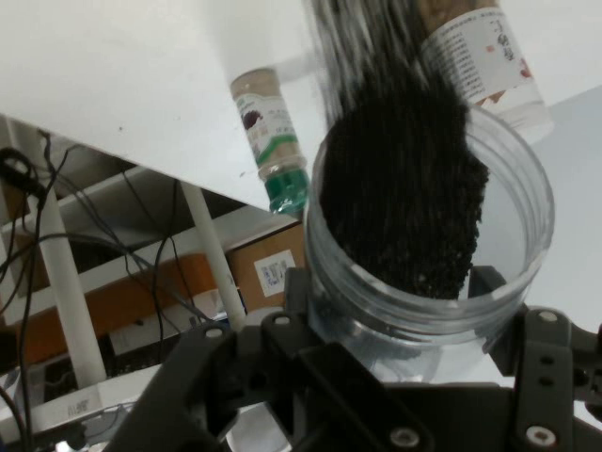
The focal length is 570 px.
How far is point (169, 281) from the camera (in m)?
1.353
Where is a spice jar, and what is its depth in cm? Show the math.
Location: (256, 89)
Edge pixels: (250, 71), (297, 212)
Apparent span = √((297 − 250)² + (212 − 71)²) = 149 px
True span ≈ 10.9 cm
Distance from the camera = focal length × true span / apparent span = 570 × 10.9 / 149 = 41.7 cm
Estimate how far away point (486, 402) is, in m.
0.113
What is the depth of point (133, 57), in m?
0.355
